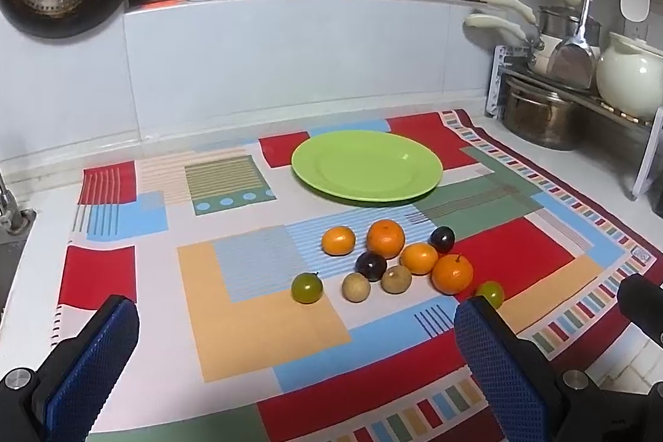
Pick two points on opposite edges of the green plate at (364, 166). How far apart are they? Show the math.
Physical size: about 22.0 cm
Edge pixels: (291, 159), (442, 172)
Size in the image = sqrt((442 - 291)^2 + (172 - 159)^2) = 152 px
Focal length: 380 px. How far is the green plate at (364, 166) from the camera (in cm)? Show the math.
Depth = focal length * physical size / size in the image = 380 * 22.0 / 152 = 55.0 cm
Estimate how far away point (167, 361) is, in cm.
28.5
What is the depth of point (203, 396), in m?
0.257
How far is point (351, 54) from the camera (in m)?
0.639
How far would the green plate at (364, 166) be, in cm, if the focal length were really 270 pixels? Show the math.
Depth = focal length * physical size / size in the image = 270 * 22.0 / 152 = 39.1 cm
